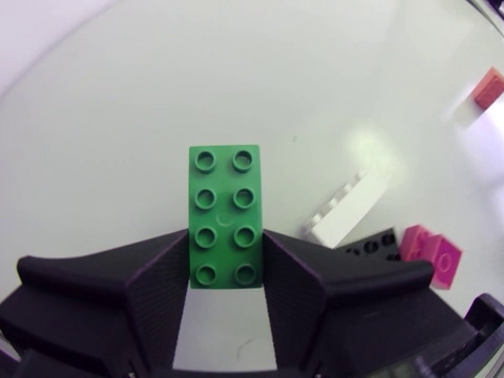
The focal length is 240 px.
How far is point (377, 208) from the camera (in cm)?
16.2
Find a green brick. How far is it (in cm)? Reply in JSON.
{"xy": [225, 166], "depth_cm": 9.9}
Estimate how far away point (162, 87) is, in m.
0.235
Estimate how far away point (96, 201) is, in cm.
19.9
